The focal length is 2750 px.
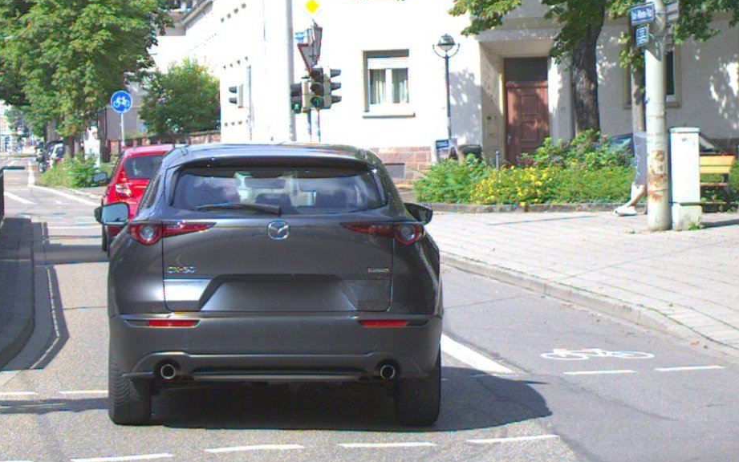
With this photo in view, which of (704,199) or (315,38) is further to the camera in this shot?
(315,38)

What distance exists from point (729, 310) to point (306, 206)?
31.2 ft

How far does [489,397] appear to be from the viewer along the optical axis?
55.1 feet

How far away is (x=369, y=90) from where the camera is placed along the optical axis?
69.0 metres

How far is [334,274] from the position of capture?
13.8 meters

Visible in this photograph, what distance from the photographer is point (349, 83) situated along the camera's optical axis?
56.1 metres

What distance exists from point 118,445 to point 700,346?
781 centimetres

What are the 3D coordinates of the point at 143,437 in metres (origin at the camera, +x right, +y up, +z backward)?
(-1.17, -1.06, -14.28)

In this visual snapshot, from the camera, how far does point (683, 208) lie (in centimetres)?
3624

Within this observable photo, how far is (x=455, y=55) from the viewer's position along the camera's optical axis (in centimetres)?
6834

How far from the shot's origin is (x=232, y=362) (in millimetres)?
13747

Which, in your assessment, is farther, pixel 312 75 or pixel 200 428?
pixel 312 75

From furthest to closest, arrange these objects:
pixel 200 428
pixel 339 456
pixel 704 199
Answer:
pixel 704 199, pixel 200 428, pixel 339 456

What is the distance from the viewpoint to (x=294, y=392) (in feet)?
48.4

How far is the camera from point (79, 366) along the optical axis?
19.0 m

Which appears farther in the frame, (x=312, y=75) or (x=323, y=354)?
(x=312, y=75)

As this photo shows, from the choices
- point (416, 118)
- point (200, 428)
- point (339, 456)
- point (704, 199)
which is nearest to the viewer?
point (339, 456)

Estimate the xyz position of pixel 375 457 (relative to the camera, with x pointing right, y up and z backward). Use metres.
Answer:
(0.03, -1.09, -13.35)

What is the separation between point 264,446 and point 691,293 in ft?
37.8

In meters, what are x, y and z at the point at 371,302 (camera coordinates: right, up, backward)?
(0.01, -0.36, -13.80)

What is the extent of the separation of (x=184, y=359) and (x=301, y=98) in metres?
55.8

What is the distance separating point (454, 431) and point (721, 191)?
22.6 meters

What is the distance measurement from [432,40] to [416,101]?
1598 millimetres
